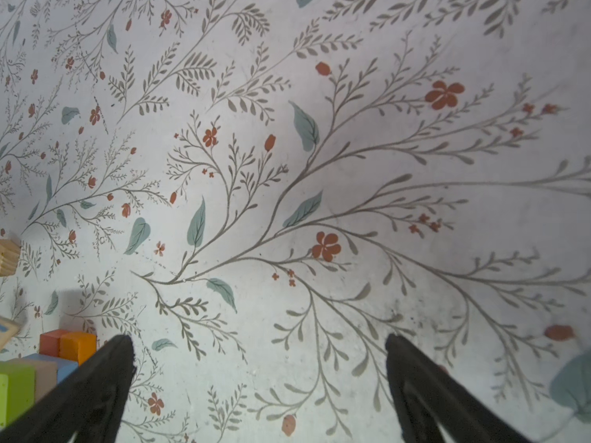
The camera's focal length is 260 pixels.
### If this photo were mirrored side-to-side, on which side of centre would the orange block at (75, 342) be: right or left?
Right.

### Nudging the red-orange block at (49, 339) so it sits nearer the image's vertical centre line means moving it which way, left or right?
Right.

